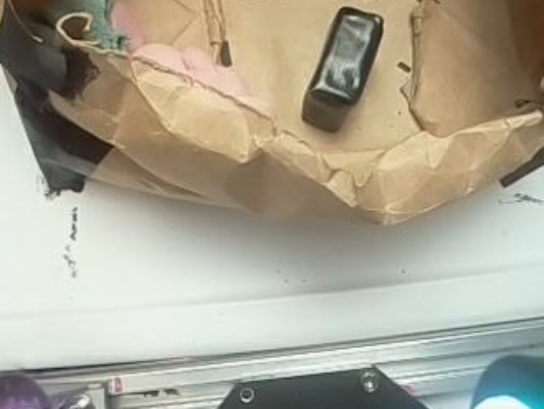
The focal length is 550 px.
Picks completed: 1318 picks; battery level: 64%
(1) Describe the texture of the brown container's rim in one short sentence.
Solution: The rim is crumpled and wrinkled, with many uneven creases.
(2) What's the camera depth reading for the spot at [243, 149]?
Solution: The depth is 16.6 cm.
(3) Please report the distance between the lens and the black box at [343, 67].
Solution: Its depth is about 24.8 cm.
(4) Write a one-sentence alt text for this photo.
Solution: A shiny black block-shaped object and some soft pink and green items sit inside an open brown container on a white surface.
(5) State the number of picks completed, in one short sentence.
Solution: 1318 picks have been completed.
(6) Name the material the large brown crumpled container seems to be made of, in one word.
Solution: Paper
